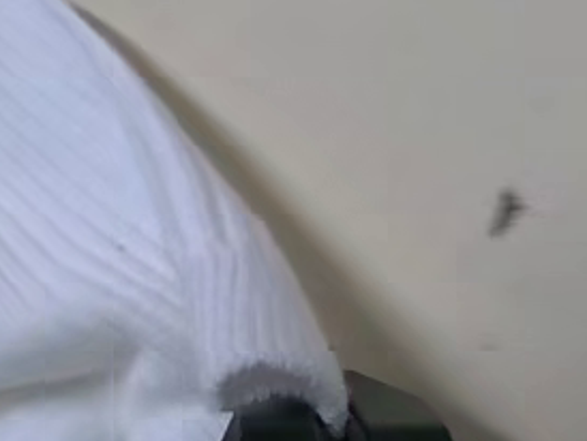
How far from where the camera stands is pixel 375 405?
0.09 meters

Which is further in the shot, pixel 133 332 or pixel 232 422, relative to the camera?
pixel 133 332

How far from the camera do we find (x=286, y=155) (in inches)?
4.75

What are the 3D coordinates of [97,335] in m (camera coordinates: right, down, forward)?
(-0.026, 0.015, 0.107)

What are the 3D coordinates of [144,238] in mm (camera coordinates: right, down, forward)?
(-20, 3, 110)

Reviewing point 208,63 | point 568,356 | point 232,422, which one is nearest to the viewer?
point 232,422

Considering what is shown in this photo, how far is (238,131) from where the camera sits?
0.12 metres

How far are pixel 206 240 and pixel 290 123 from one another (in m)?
0.03

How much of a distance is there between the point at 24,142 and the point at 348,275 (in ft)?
0.18

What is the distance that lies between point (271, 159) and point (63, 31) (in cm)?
4.4

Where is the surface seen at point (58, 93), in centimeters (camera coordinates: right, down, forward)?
(-3.7, -2.0, 13.1)

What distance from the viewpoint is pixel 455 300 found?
0.11 m

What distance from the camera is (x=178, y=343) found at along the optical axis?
4.00 inches

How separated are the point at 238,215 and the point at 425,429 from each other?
42 millimetres

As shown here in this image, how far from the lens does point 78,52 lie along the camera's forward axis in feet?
0.44

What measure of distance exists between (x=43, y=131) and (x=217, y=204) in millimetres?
35

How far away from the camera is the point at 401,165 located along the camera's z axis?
0.12m

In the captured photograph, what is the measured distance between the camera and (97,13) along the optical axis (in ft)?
0.47

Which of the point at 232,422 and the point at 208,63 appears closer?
the point at 232,422

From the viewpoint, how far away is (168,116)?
0.406 feet

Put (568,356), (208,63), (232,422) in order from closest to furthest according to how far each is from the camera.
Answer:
(232,422) → (568,356) → (208,63)

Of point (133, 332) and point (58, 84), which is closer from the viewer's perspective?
point (133, 332)
